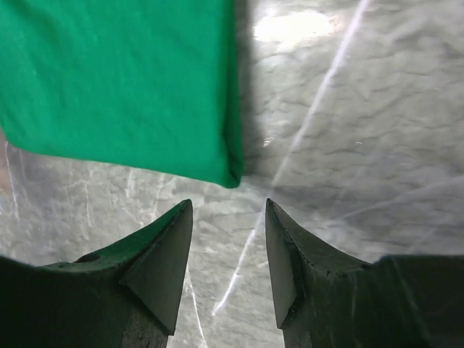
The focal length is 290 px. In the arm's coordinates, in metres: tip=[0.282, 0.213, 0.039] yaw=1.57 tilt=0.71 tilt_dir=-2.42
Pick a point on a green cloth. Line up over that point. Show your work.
Green cloth: at (126, 83)
Spot straight below the gripper: (251, 189)
Error right in the image: about -0.076 m
Error up in the image: about 0.060 m
Image right, in the arm's axes = (cos(yaw), sin(yaw)) = (cos(1.57), sin(1.57)) = (0.001, 1.000)
Image up, in the arm's axes = (-sin(yaw), cos(yaw)) = (-1.000, 0.001)
Move = error right * image right + error up * image up = -0.076 * (0.001, 1.000) + 0.060 * (-1.000, 0.001) = (-0.060, -0.076) m
Goal = tip + move = (0.282, 0.213) + (-0.060, -0.076) = (0.222, 0.137) m
Length of the move = sqrt((-0.060)^2 + (-0.076)^2) = 0.097 m
Lined up before moving (within 0.02 m)? 0.097 >= 0.02, so no
